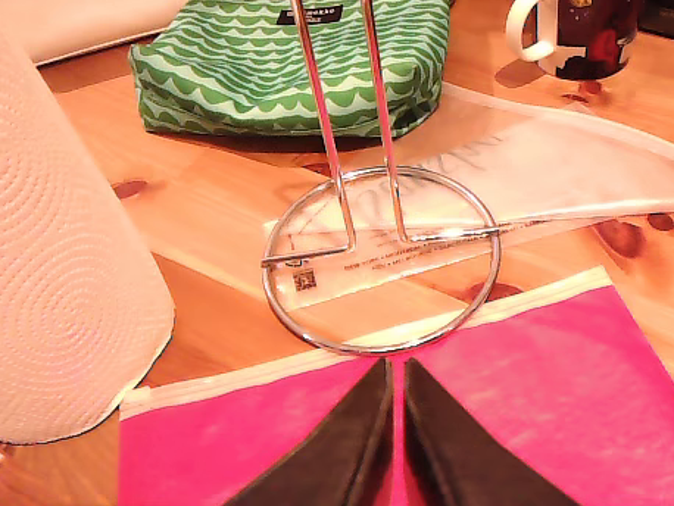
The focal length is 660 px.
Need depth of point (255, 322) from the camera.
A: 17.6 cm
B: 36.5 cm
B
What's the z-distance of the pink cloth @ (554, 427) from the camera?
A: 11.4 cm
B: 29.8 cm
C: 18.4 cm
B
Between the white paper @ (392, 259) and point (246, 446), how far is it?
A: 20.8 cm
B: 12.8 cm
B
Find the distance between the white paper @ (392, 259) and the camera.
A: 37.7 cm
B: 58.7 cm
A
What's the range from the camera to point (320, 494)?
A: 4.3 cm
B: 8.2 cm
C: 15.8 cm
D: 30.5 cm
B
